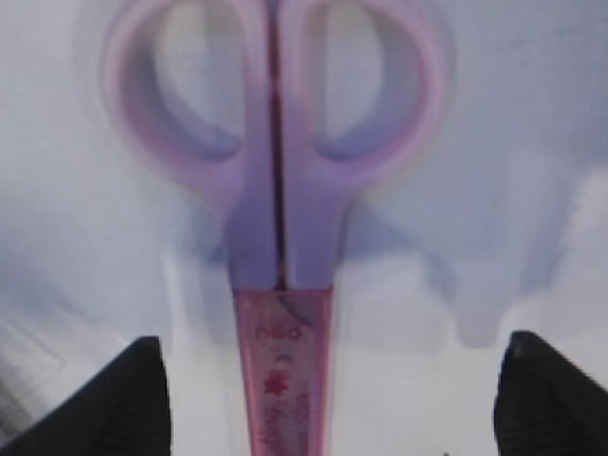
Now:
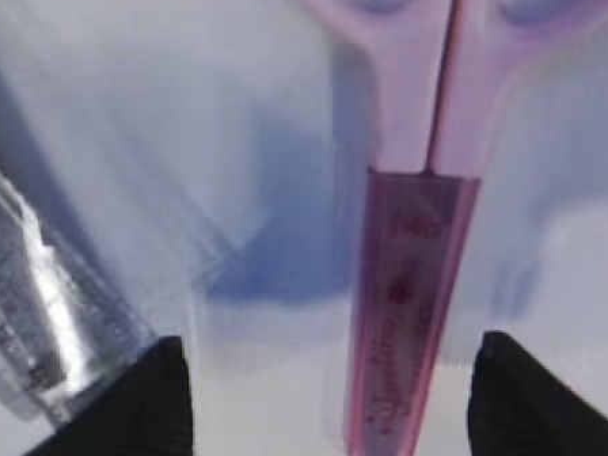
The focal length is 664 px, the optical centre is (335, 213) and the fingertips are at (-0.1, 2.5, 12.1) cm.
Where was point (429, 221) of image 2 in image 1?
[290, 327]
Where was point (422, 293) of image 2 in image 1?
[297, 384]
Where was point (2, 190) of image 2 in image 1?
out of view
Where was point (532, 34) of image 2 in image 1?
[354, 168]
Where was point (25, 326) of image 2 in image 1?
out of view
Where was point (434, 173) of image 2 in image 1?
[287, 286]
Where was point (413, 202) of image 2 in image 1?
[273, 313]
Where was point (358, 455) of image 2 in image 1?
out of view
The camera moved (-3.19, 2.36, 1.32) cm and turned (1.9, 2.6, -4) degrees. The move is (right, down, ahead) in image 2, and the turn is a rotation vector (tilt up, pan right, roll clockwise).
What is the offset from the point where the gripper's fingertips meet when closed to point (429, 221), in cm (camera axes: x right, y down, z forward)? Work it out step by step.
In image 1: (290, 327)
Lens distortion: small
With the camera's turn undone = (290, 327) rotated by (-1.9, -2.6, 4) degrees = (251, 346)
Parallax in x = 251 − 429 = -178 px
Pixels from centre = 251 − 335 = -84 px
Depth = (focal length × move right − pixels from centre × move ahead) ÷ parallax = (664 × (-3.19) − (-84) × 1.32) ÷ (-178) = (-2118.16 − (-110.88)) ÷ (-178) = -2007.28 ÷ (-178) = 11.3 cm
Right of the camera = (x − centre x) × depth ÷ focal length = (429 − 335) × 11.3 ÷ 664 = 1.6 cm
Down from the camera = (y − centre y) × depth ÷ focal length = (221 − 213) × 11.3 ÷ 664 = 0.1 cm
From the fingertips = (right, down, depth) − fingertips = (1.6, 0.1, 11.3) − (-0.1, 2.5, 12.1) = (1.7, -2.4, -0.8) cm
Would closing now pinch that exact spot? no
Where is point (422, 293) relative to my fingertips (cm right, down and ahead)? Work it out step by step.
In image 1: (297, 384)
Lens distortion: small
With the camera's turn undone = (297, 384) rotated by (-1.9, -2.6, 4) degrees = (253, 404)
Parallax in x = 253 − 422 = -169 px
Pixels from centre = 253 − 335 = -82 px
Depth = (focal length × move right − pixels from centre × move ahead) ÷ parallax = (664 × (-3.19) − (-82) × 1.32) ÷ (-169) = (-2118.16 − (-108.24)) ÷ (-169) = -2009.92 ÷ (-169) = 11.9 cm
Right of the camera = (x − centre x) × depth ÷ focal length = (422 − 335) × 11.9 ÷ 664 = 1.6 cm
Down from the camera = (y − centre y) × depth ÷ focal length = (293 − 213) × 11.9 ÷ 664 = 1.4 cm
From the fingertips = (right, down, depth) − fingertips = (1.6, 1.4, 11.9) − (-0.1, 2.5, 12.1) = (1.7, -1.1, -0.2) cm
Would closing now pinch that exact spot? maybe
